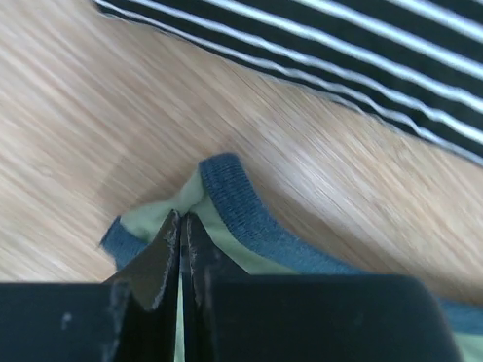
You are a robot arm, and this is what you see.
**Question:** From fingertips to the striped cloth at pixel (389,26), what's the distance?
1. 10 centimetres
2. 19 centimetres
**Answer:** 1.

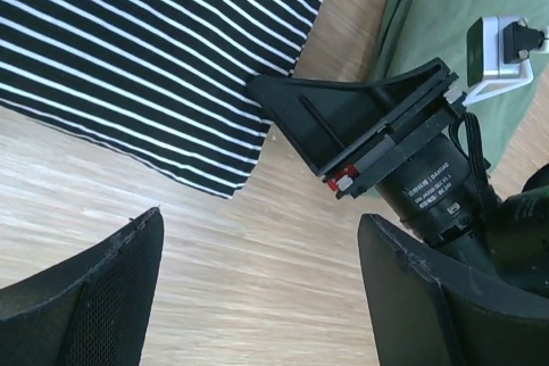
**Question:** From fingertips to the striped cloth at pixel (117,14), what's the distance?
1. 66 centimetres
2. 32 centimetres
3. 15 centimetres
**Answer:** 3.

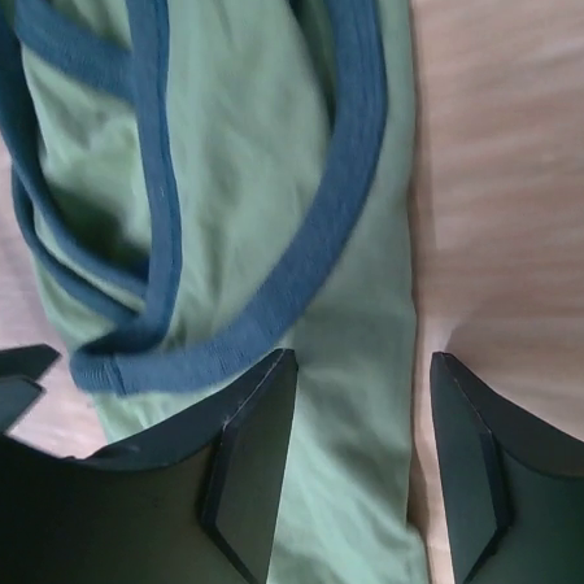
**Question:** From fingertips to the cloth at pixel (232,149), what's the distance?
1. 16 centimetres
2. 3 centimetres
3. 7 centimetres
**Answer:** 3.

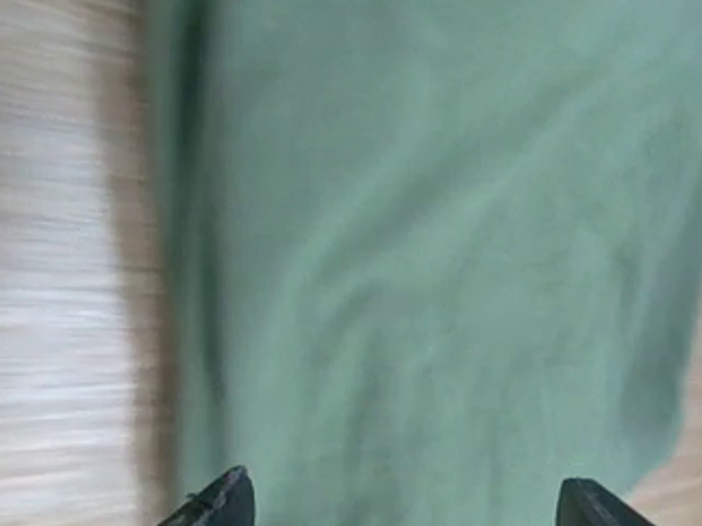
**Question:** From fingertips to the cloth at pixel (450,83), what's the distance?
1. 4 centimetres
2. 11 centimetres
3. 6 centimetres
**Answer:** 2.

